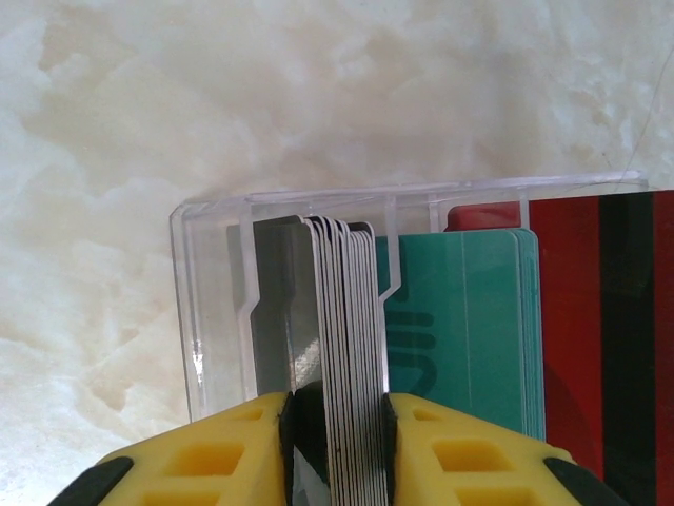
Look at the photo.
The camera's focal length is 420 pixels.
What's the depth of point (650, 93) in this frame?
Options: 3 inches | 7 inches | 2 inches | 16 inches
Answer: 7 inches
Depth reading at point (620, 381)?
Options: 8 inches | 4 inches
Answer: 4 inches
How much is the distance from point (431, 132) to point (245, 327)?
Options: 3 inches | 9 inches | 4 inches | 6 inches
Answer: 4 inches
